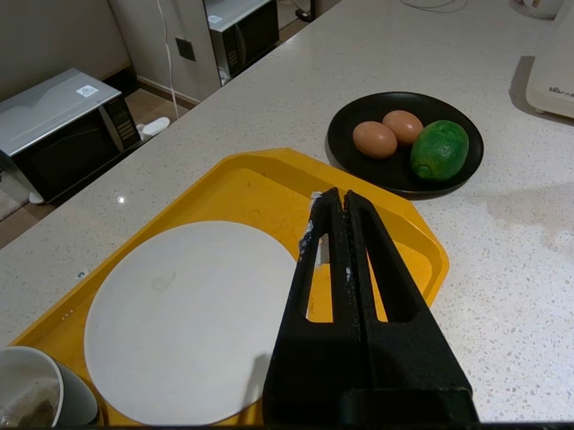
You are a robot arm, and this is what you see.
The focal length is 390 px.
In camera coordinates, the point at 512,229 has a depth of 42.6 cm.
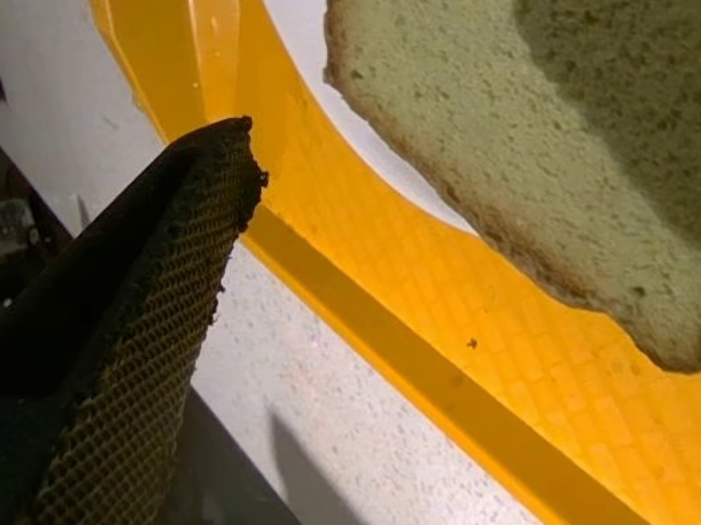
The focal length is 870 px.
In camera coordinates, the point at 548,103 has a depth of 13.6 cm.
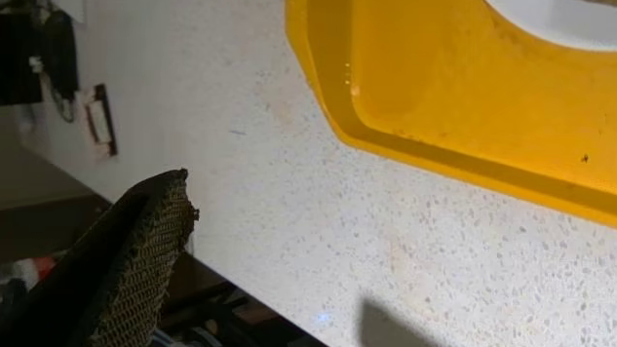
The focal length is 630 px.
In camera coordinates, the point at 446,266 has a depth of 37.8 cm.
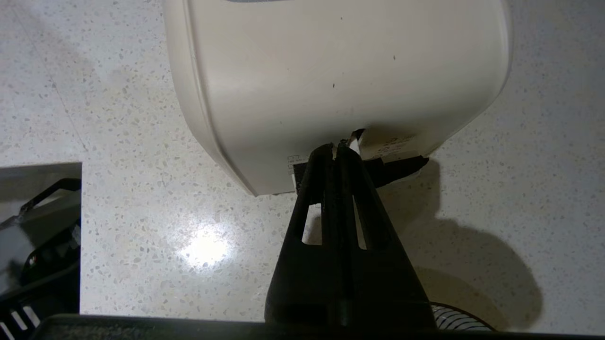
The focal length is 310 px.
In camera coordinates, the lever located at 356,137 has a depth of 11.2 cm.
